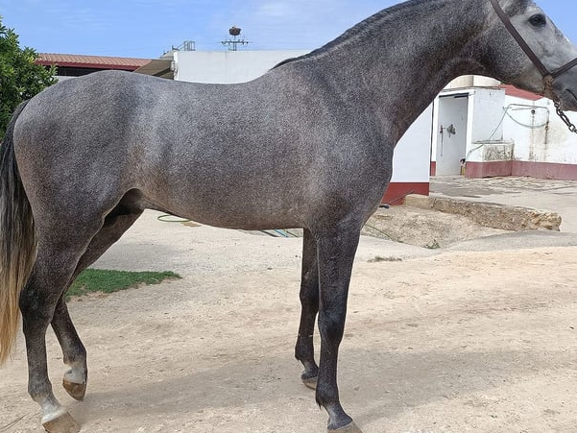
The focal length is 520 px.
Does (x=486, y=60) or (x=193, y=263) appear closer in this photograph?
(x=486, y=60)

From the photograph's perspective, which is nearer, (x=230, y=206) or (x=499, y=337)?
(x=230, y=206)

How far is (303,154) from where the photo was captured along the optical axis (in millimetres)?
2538

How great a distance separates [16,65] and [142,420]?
4.19 m

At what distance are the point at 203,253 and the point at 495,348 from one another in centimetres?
456

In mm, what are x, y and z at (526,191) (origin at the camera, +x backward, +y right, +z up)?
(-16566, 7524, 793)

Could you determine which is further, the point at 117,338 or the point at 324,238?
the point at 117,338

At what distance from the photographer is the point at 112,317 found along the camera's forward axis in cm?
465

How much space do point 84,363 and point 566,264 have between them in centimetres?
599

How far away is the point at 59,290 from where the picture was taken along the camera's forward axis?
2.59 m

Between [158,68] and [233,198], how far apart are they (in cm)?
1293

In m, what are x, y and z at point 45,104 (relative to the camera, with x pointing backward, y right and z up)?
(-2.55, -1.22, 0.56)

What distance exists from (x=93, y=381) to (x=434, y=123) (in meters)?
21.1

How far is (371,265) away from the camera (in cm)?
676

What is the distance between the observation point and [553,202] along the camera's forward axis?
13.9 m

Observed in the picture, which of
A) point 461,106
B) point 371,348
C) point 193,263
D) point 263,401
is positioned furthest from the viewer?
point 461,106

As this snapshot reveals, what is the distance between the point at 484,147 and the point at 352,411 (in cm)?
1988

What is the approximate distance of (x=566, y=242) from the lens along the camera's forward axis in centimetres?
797

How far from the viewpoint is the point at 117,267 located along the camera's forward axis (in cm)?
656

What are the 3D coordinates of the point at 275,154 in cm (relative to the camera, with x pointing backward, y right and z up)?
(-255, -7, 31)

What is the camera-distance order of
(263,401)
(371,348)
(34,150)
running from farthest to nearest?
(371,348) > (263,401) > (34,150)

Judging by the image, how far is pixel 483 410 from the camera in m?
2.97

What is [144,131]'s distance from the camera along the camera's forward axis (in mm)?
2534
